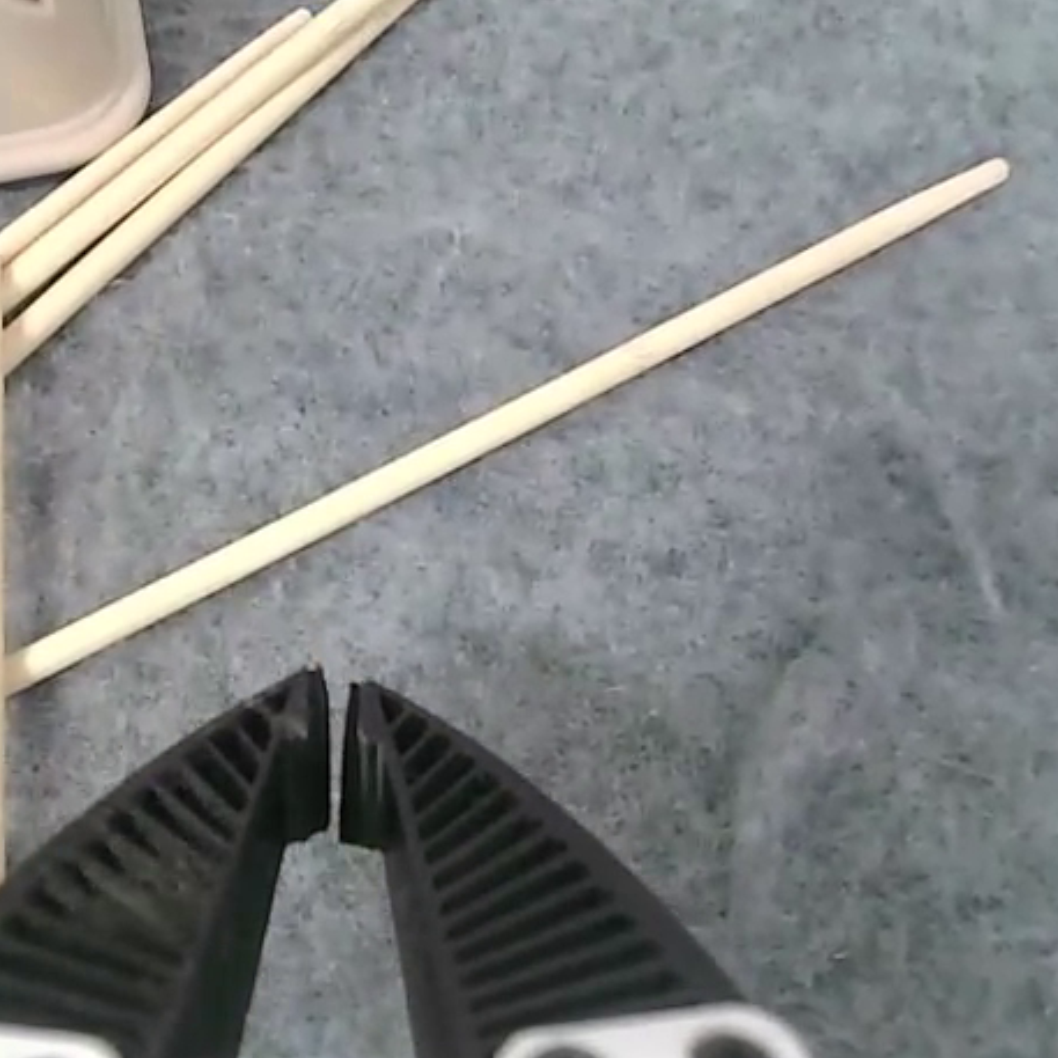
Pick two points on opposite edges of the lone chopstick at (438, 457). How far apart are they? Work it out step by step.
True span ~ 19.3 cm
Edge pixels: (5, 678), (1007, 167)
Span in pixels = sqrt((1007 - 5)**2 + (678 - 167)**2) = 1125 px
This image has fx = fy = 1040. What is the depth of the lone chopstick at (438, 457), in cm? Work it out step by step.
Depth = focal length * true span / span in pixels = 1040 * 19.3 / 1125 = 17.8 cm
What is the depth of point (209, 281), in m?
0.184
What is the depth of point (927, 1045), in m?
0.136
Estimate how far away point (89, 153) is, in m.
0.192
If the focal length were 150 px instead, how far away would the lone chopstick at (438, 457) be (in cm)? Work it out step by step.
Depth = focal length * true span / span in pixels = 150 * 19.3 / 1125 = 2.6 cm
